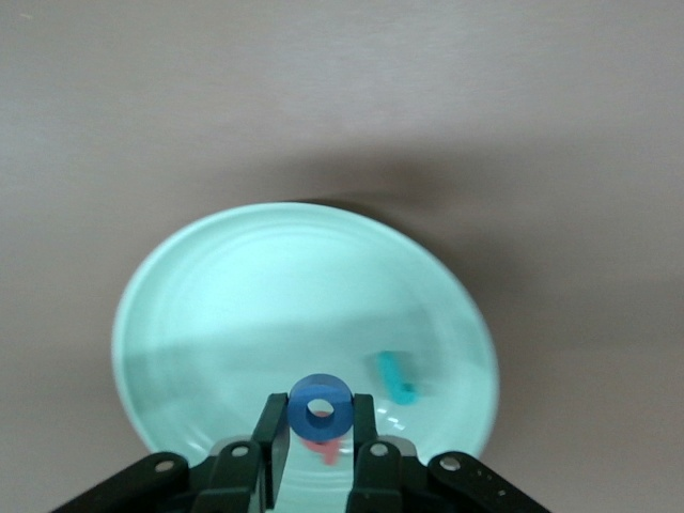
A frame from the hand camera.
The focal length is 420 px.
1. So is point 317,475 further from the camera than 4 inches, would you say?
Yes
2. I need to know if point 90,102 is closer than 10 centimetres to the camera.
No
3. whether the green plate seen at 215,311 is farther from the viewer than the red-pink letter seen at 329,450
Yes
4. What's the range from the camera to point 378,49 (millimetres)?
Around 185 millimetres
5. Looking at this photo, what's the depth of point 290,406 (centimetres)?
Around 14.8 centimetres
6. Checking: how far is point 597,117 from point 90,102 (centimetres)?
Around 24.2 centimetres
